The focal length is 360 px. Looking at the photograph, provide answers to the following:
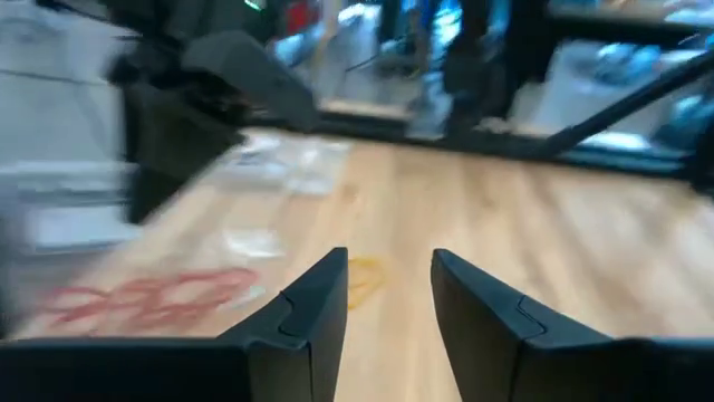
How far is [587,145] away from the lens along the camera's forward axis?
0.616 m

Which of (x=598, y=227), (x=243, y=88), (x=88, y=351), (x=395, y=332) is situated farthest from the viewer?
(x=598, y=227)

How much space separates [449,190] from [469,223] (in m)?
0.076

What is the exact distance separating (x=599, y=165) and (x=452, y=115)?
9.83 inches

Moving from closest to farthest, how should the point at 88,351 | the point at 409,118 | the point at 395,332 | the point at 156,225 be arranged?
the point at 88,351, the point at 395,332, the point at 156,225, the point at 409,118

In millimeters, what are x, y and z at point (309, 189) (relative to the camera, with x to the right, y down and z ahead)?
(-66, -21, 474)

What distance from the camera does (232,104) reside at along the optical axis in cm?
19.3

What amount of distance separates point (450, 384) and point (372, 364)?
5.9 cm

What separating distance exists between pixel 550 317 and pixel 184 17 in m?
0.205

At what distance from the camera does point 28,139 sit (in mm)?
2219

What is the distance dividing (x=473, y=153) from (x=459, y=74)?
132mm

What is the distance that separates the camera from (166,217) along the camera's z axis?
406mm

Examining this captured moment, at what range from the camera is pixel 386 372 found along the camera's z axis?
0.883 ft

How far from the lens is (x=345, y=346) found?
28.5cm

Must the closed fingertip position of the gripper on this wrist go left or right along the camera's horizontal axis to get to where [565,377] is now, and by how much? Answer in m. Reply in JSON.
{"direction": "right", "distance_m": 0.018}

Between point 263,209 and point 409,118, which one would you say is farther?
point 409,118

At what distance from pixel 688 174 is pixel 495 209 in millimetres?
353

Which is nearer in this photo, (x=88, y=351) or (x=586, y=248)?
(x=88, y=351)

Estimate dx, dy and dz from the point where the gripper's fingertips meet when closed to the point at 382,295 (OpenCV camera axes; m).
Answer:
(0.010, 0.064, 0.223)

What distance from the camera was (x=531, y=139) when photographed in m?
0.601

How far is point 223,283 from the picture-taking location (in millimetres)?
330

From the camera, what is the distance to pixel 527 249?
400mm

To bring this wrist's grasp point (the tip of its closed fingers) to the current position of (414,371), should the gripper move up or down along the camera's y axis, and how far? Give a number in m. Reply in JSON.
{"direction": "down", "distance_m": 0.106}

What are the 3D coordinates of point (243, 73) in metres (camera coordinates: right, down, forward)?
(-0.045, -0.051, 0.140)

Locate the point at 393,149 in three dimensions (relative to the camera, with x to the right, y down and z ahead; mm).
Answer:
(54, -92, 592)

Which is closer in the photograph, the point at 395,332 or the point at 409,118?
the point at 395,332

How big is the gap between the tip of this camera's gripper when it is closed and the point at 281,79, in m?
0.092
